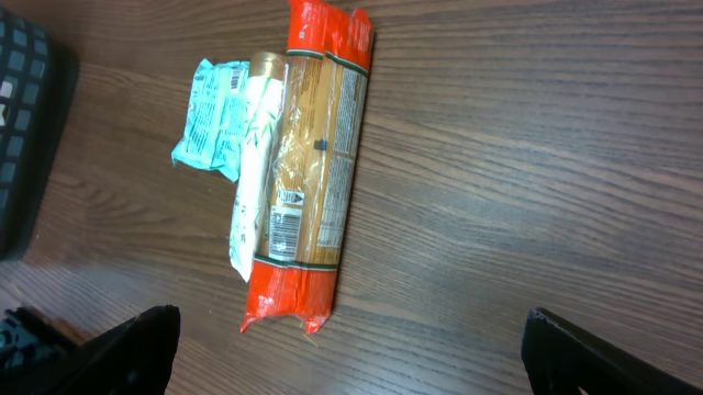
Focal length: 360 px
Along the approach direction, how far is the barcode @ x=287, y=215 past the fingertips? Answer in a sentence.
The forward offset of the barcode @ x=287, y=215 from the gripper's fingertips along the tool axis is 19.5 cm.
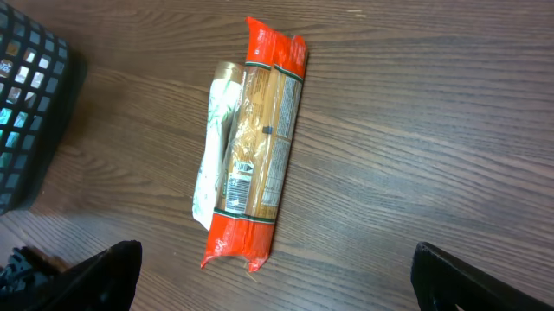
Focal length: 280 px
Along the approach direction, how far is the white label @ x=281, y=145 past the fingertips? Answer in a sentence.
The forward offset of the white label @ x=281, y=145 from the gripper's fingertips along the tool axis is 24.7 cm.
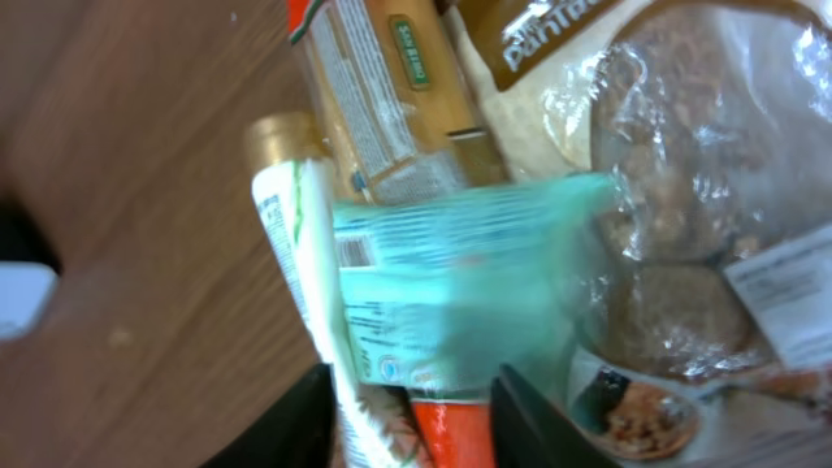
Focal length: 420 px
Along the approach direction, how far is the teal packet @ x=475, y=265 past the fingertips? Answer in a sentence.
The forward offset of the teal packet @ x=475, y=265 from the gripper's fingertips along the tool axis is 6.3 cm.
